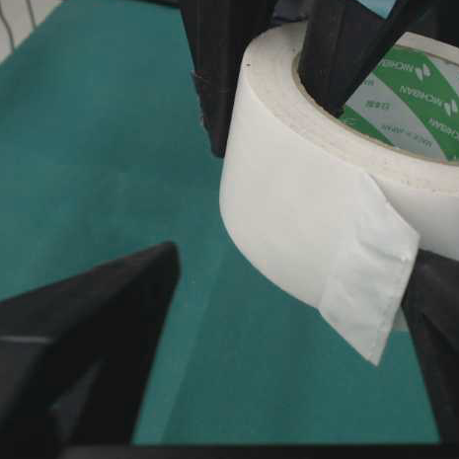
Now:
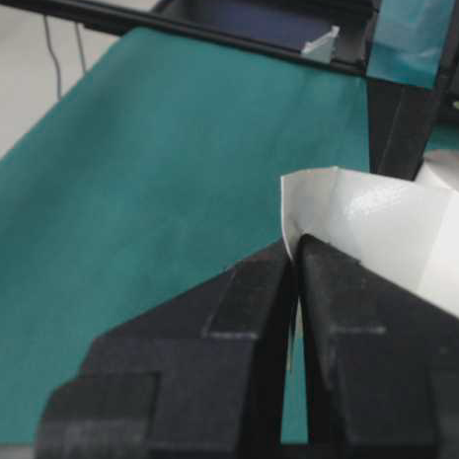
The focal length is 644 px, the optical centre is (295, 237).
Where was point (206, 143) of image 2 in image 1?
[145, 100]
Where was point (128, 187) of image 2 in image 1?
[68, 144]
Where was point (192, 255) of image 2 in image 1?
[132, 206]
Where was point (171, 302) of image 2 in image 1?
on the gripper
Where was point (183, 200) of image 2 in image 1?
[122, 155]
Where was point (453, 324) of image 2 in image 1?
on the gripper
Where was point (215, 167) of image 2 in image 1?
[154, 123]
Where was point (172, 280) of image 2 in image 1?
[112, 230]
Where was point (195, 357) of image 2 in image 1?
on the gripper
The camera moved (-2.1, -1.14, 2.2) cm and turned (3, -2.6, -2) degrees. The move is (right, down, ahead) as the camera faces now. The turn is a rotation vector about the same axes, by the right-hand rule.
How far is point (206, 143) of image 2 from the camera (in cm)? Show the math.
Match in image 1: (145, 100)
Lens distortion: small
With the camera's turn undone = (145, 100) rotated by (-3, 2.6, 2) degrees = (181, 131)
Disparity in x = 181 − 206 = -25 px
Pixels from centre = 181 − 295 = -114 px
Depth = (focal length × move right − pixels from centre × move ahead) / disparity = (644 × (-2.1) − (-114) × 2.2) / (-25) = (-1352.4 − (-250.8)) / (-25) = -1101.6 / (-25) = 44.1 cm
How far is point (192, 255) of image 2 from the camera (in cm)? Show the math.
Match in image 1: (132, 206)
Lens distortion: small
With the camera's turn undone = (132, 206) rotated by (-3, 2.6, 2) degrees = (164, 235)
Disparity in x = 164 − 192 = -28 px
Pixels from centre = 164 − 295 = -131 px
Depth = (focal length × move right − pixels from centre × move ahead) / disparity = (644 × (-2.1) − (-131) × 2.2) / (-28) = (-1352.4 − (-288.2)) / (-28) = -1064.2 / (-28) = 38.0 cm
